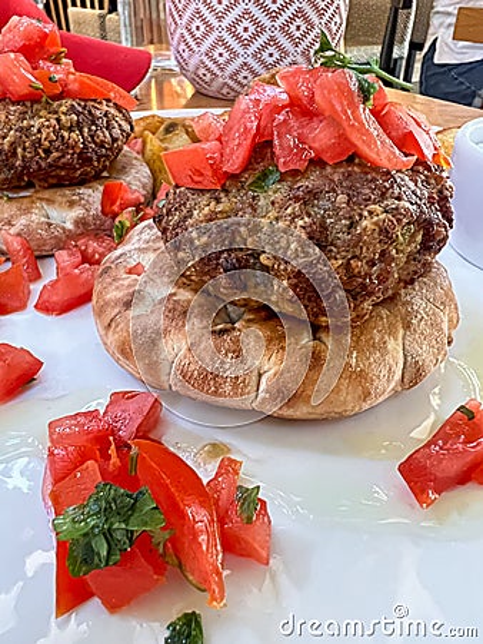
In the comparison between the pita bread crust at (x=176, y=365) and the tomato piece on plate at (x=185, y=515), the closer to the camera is the tomato piece on plate.
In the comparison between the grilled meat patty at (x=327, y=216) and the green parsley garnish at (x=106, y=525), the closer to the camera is the green parsley garnish.
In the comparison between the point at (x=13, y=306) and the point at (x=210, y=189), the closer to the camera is the point at (x=210, y=189).
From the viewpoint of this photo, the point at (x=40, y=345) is 37.3 centimeters away.
